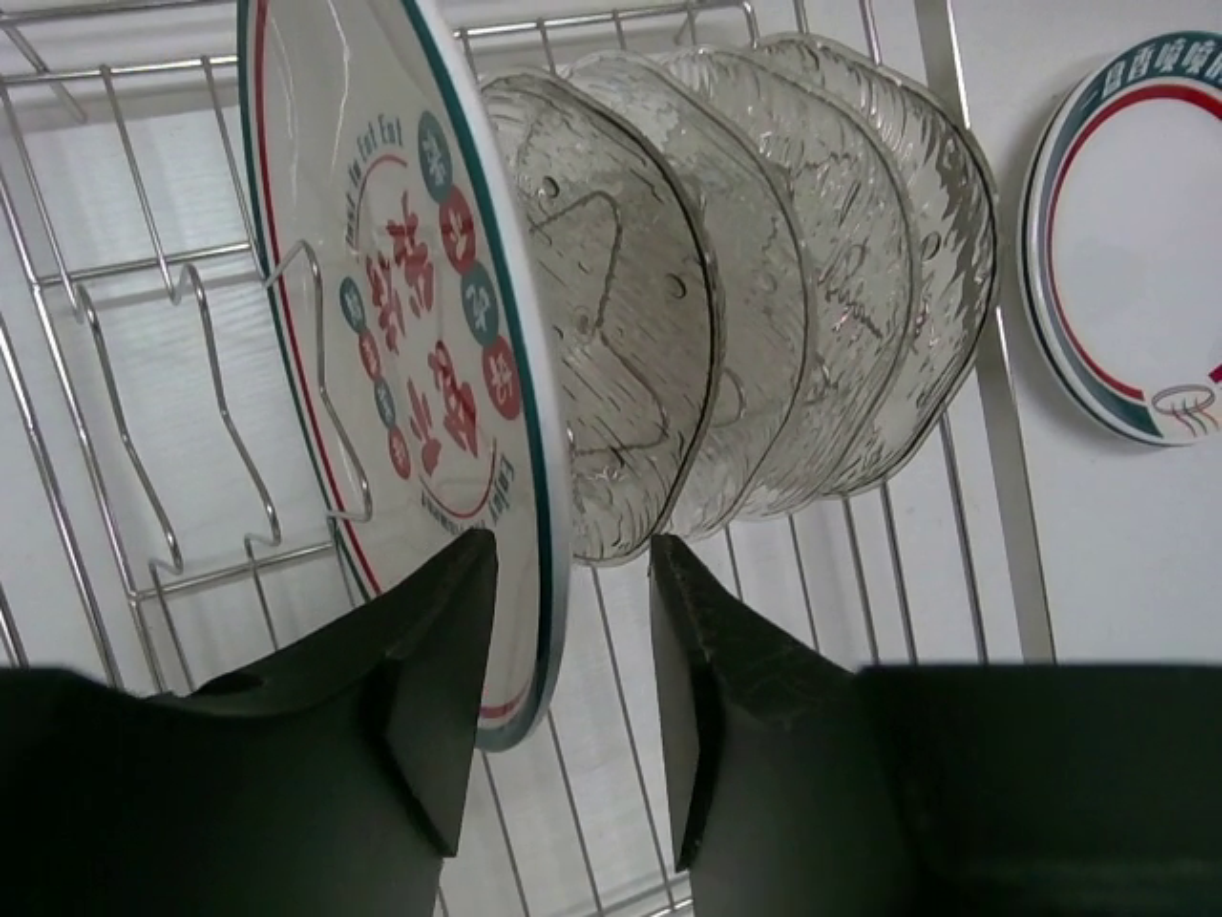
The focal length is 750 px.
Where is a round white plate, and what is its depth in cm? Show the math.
Location: (1121, 209)
Edges: (1120, 56), (1120, 430)
Span in pixels = 430 − 56 = 374 px
Actual span ≈ 17.5 cm
Distance from the camera = focal length × actual span / span in pixels = 750 × 17.5 / 374 = 35.1 cm
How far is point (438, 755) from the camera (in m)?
0.099
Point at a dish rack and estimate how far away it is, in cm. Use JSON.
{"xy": [172, 553], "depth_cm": 27.7}
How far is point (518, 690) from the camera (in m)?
0.147
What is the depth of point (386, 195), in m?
0.180
